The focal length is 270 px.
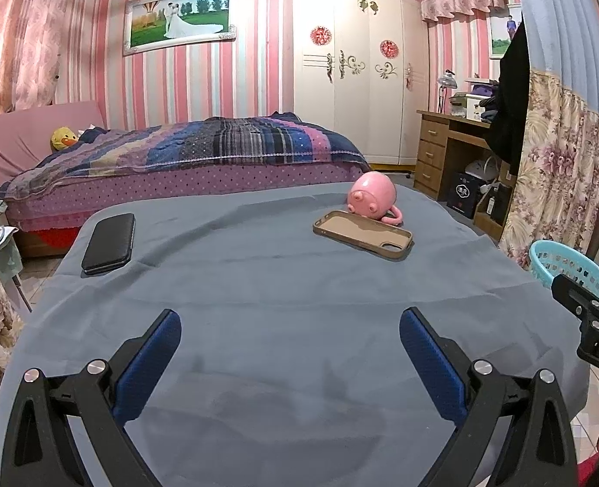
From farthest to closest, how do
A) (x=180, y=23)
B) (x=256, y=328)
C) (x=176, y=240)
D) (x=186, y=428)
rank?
(x=180, y=23) > (x=176, y=240) > (x=256, y=328) > (x=186, y=428)

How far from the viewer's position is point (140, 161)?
1.011 metres

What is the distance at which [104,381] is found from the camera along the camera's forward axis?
56 mm

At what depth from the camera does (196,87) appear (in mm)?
2457

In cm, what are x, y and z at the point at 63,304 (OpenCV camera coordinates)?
(-27.8, 7.5, 21.8)

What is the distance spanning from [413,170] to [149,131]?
2.807m

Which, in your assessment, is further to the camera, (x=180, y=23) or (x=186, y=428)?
(x=180, y=23)

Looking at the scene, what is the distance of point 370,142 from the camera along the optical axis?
102.65 inches

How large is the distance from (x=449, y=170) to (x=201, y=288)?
87.77 inches

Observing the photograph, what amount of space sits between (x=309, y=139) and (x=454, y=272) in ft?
3.318

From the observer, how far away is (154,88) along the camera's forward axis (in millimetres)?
2316

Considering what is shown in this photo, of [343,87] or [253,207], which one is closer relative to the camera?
[253,207]

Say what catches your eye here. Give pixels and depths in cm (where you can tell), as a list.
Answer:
- turquoise mesh basket (570, 271)
- plaid quilt (201, 146): 108.8 cm
- black phone (109, 243): 33.4 cm
- blue-grey cloth (271, 289): 29.3 cm
- pink pig mug (372, 196): 41.8 cm
- tan phone case (363, 234): 40.2 cm

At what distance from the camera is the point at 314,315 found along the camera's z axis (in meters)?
0.260

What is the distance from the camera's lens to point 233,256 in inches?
13.68

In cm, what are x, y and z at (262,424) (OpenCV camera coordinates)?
(-2.5, 13.1, 15.9)

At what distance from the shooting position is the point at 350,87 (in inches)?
90.10

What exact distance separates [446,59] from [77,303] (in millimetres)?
3296
